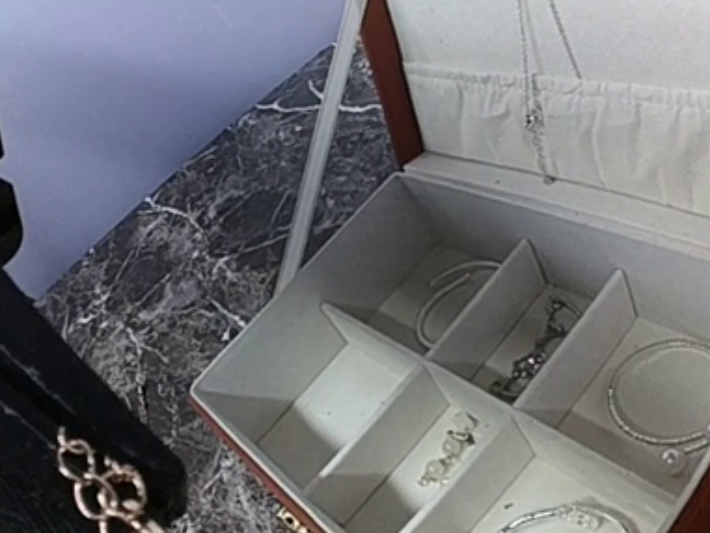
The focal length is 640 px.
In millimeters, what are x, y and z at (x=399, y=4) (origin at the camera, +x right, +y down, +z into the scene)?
(23, -133, 307)

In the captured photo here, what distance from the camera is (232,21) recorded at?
71.0 cm

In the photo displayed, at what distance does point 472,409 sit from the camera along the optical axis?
28.0cm

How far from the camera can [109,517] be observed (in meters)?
0.060

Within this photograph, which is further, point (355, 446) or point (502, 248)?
point (502, 248)

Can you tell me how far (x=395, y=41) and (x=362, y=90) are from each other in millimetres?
276

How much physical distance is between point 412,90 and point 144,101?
1.506ft

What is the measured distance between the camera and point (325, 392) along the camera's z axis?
1.150 feet

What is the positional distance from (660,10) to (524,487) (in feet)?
0.645

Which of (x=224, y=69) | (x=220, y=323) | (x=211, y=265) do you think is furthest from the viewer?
(x=224, y=69)

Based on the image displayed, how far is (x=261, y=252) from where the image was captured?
485 millimetres

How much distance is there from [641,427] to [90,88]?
2.106 feet

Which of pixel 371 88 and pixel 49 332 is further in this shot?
pixel 371 88

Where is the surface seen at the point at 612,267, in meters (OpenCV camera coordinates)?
(0.115, 0.000, 0.271)

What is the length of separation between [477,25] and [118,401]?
258 millimetres

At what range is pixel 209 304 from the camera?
1.545ft

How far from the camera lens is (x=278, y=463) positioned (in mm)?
333

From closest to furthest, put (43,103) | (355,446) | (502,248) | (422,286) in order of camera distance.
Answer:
(355,446) < (502,248) < (422,286) < (43,103)

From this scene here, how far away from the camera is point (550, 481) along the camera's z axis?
24.9 cm

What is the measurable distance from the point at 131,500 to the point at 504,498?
222 mm

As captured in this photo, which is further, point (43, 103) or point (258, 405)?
point (43, 103)

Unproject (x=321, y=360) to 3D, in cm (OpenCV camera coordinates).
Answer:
(-1.9, 5.3, 35.9)

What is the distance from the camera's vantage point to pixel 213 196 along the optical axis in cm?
59.3
